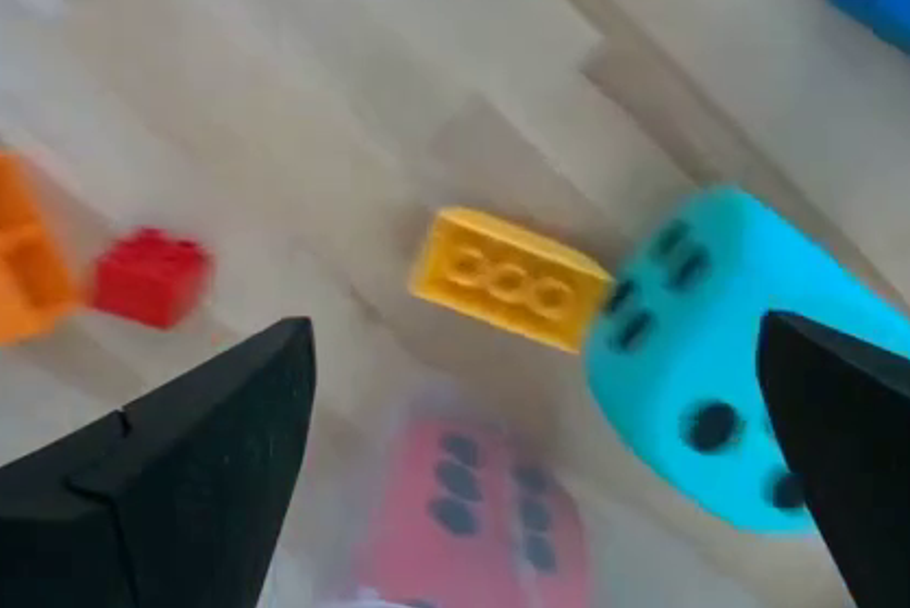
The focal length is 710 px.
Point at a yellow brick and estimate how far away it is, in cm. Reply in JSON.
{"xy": [508, 282], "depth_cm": 25.3}
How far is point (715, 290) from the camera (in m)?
0.199
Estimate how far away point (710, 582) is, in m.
0.318
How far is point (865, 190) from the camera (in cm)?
26.0
